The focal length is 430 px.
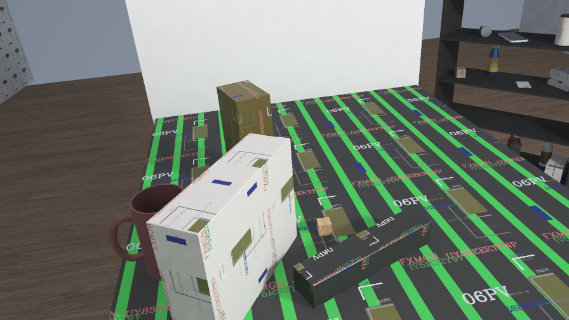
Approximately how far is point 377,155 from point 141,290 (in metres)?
0.517

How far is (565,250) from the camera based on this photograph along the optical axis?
59.9 cm

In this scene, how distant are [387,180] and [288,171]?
0.876 ft

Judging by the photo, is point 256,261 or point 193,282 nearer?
point 193,282

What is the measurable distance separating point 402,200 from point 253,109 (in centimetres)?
29.4

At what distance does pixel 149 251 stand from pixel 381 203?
1.242ft

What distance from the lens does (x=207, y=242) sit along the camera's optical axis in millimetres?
432

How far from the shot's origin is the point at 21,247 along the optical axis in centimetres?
221.5

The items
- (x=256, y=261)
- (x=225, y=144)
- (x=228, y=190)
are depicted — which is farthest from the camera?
(x=225, y=144)

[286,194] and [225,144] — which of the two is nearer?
[286,194]

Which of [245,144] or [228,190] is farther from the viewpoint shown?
[245,144]

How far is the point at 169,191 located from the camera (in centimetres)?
61.5

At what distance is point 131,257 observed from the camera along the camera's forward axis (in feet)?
1.979

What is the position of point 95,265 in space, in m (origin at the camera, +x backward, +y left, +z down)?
(-2.056, 0.895, 0.498)

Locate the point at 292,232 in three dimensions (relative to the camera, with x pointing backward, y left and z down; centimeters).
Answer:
(-64.7, -1.2, 10.8)

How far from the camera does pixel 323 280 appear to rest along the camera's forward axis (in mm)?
528

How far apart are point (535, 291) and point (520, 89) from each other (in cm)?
168.8

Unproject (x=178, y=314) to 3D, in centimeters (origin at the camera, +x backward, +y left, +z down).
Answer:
(-49.3, 12.0, 17.6)

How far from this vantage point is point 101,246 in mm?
2178

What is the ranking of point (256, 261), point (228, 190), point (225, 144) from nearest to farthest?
1. point (228, 190)
2. point (256, 261)
3. point (225, 144)

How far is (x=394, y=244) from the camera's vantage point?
0.584m

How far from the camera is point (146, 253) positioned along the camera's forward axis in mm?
588

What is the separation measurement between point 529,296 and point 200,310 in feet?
1.298
